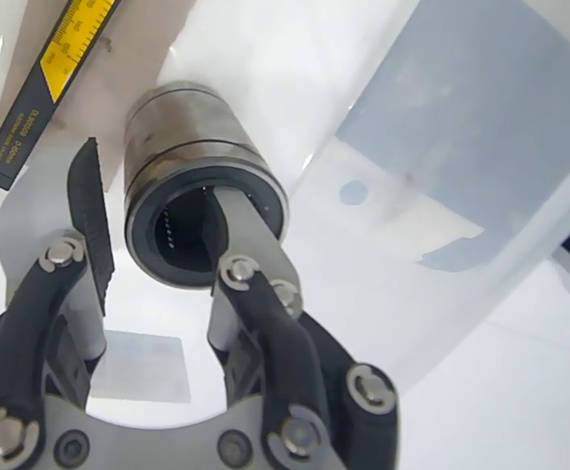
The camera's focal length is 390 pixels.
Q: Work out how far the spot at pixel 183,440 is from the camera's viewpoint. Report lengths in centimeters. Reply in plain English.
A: The z-distance from the camera to the spot at pixel 183,440 is 6.4 cm.
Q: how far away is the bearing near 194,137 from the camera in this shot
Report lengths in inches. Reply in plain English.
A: Measured from the camera, the bearing near 194,137 is 4.7 in away.
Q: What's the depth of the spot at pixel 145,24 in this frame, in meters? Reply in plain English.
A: The distance from the camera to the spot at pixel 145,24 is 0.134 m.
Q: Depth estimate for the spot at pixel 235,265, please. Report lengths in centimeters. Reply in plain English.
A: The camera sees the spot at pixel 235,265 at a depth of 9.6 cm.
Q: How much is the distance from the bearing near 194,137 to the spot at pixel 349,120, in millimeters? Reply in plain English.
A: The distance of the bearing near 194,137 from the spot at pixel 349,120 is about 96 mm.
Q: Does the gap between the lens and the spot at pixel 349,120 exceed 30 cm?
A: No.
